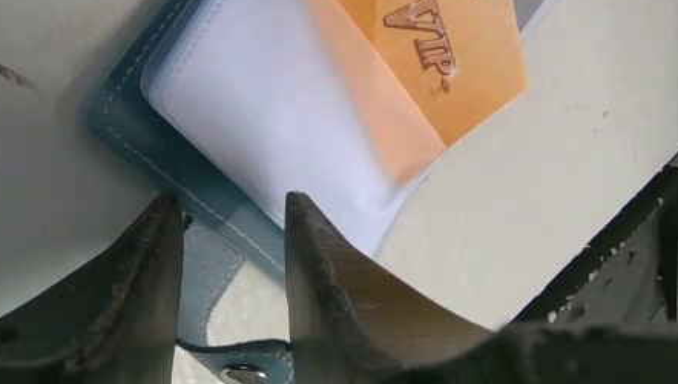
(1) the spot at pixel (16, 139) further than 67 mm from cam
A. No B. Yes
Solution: B
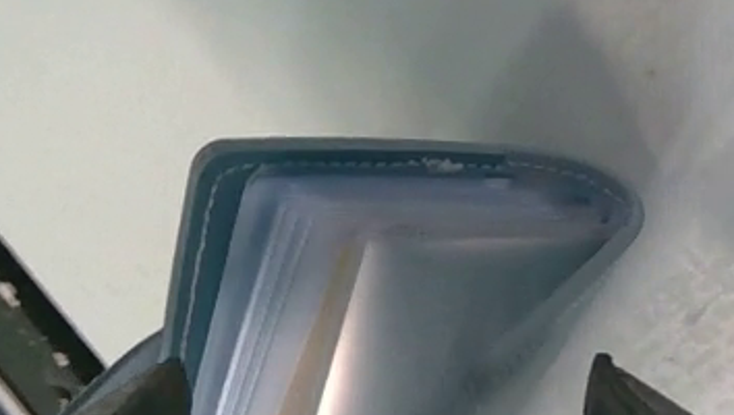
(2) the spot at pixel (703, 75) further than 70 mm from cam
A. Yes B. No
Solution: A
